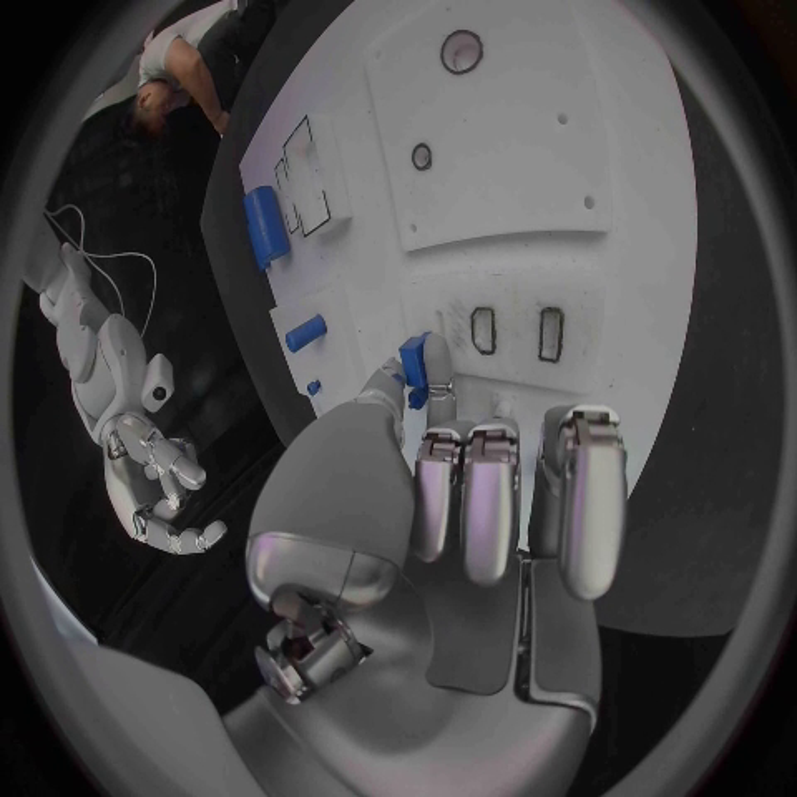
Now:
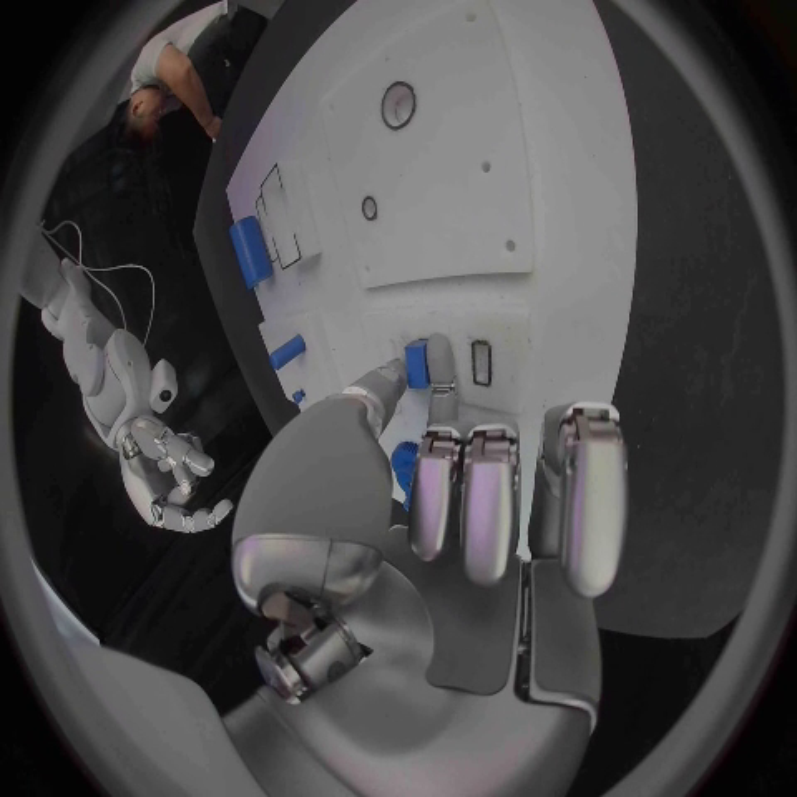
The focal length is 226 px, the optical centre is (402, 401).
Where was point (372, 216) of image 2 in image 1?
[425, 166]
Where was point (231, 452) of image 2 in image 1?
[231, 457]
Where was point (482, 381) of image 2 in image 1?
[549, 356]
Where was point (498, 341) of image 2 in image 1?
[572, 308]
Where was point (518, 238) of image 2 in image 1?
[598, 194]
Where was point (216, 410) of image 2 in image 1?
[220, 411]
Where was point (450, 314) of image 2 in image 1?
[518, 277]
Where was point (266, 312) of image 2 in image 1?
[278, 297]
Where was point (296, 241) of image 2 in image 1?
[325, 199]
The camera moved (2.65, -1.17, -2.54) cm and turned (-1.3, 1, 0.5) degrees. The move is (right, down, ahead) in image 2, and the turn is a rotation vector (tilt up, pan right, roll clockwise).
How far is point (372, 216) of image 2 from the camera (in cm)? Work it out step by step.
Same point in image 1: (425, 166)
Lens distortion: too large to triangulate
Depth by eye ≈ 11.5 cm
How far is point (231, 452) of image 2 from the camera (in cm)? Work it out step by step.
Same point in image 1: (231, 457)
Lens distortion: too large to triangulate
Depth by eye ≈ 99.2 cm
